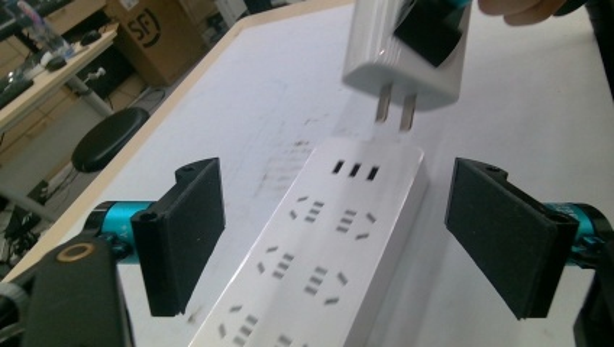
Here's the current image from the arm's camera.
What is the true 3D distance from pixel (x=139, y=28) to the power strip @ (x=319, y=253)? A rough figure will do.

about 261 cm

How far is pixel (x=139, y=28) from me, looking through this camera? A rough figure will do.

about 223 cm

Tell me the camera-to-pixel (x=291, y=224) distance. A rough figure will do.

about 22 cm

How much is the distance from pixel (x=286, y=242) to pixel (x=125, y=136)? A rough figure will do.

about 109 cm

